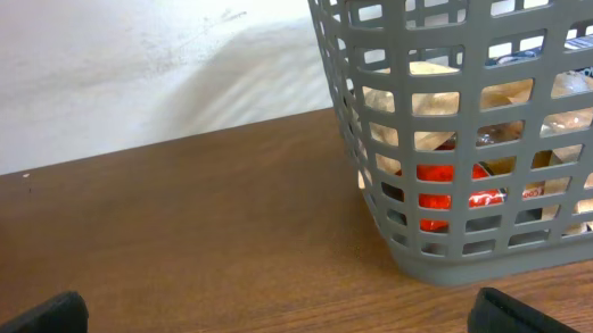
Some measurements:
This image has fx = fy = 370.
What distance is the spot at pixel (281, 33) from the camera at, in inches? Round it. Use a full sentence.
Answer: From the lens, the spot at pixel (281, 33) is about 22 in away.
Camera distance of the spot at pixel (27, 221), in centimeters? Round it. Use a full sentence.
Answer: Along the camera's viewing axis, the spot at pixel (27, 221) is 49 cm out.
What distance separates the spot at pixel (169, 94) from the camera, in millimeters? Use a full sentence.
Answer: The depth of the spot at pixel (169, 94) is 599 mm.
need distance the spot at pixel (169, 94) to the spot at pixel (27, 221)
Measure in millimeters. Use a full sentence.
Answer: The distance from the spot at pixel (169, 94) to the spot at pixel (27, 221) is 271 mm.
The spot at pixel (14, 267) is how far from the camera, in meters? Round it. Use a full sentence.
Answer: The range from the camera to the spot at pixel (14, 267) is 0.41 m.
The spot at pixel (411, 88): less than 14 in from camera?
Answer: Yes
